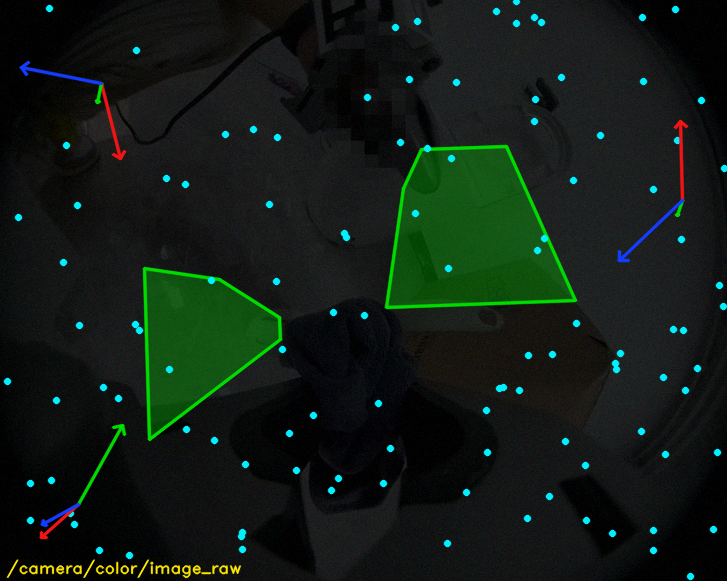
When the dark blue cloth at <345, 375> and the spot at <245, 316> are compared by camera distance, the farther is the spot at <245, 316>.
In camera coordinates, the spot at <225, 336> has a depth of 0.284 metres.
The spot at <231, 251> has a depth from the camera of 0.320 metres.
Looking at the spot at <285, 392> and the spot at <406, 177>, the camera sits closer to the spot at <285, 392>.
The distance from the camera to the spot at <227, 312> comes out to 0.297 metres.
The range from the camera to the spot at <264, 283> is 0.368 metres.
